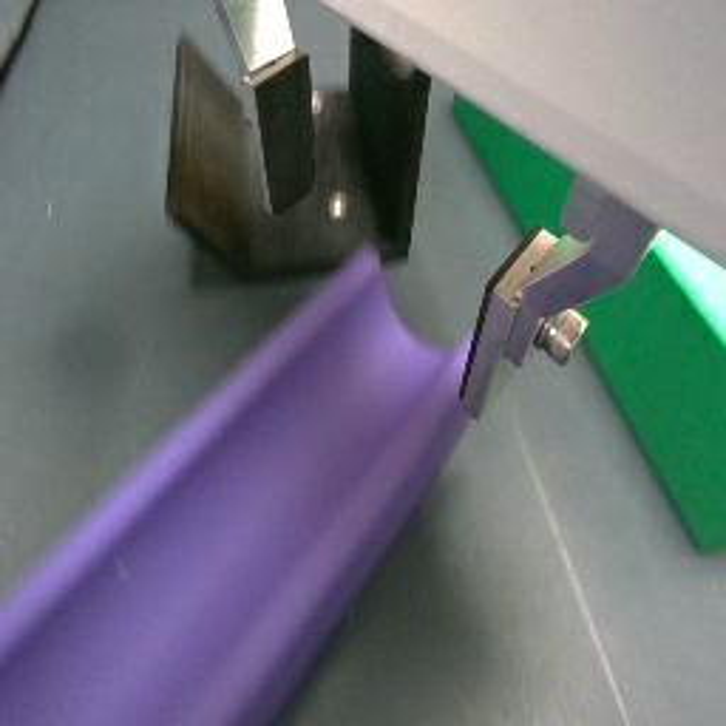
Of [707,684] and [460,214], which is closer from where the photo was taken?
[707,684]

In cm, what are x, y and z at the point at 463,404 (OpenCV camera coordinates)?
(3.5, 1.0, 14.1)

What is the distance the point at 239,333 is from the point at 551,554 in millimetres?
139

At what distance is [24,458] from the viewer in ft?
0.535

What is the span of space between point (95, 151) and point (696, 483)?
0.313m

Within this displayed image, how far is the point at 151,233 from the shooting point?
0.729ft

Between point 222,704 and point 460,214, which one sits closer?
point 222,704

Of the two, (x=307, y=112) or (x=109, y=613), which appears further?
(x=307, y=112)

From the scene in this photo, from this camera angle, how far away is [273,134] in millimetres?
155

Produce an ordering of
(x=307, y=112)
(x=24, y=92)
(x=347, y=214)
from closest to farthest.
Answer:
(x=307, y=112) → (x=347, y=214) → (x=24, y=92)

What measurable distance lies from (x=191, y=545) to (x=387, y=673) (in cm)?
6.6

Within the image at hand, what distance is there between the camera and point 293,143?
162 millimetres

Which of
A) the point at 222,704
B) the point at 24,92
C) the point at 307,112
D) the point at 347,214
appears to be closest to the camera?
the point at 222,704

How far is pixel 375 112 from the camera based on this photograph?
22.2cm

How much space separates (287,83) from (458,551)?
133 mm

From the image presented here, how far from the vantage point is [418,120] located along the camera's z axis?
17.5 cm

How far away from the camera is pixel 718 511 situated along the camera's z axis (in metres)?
0.145

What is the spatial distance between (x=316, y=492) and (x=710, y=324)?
13.2cm

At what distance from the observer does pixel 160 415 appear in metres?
0.174

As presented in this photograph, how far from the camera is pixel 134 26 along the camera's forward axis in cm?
32.9

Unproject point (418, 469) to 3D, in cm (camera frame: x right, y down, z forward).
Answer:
(1.9, 2.4, 13.3)

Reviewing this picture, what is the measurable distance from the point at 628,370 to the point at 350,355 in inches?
4.37

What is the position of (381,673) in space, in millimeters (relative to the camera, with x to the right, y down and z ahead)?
(8, 71, 134)
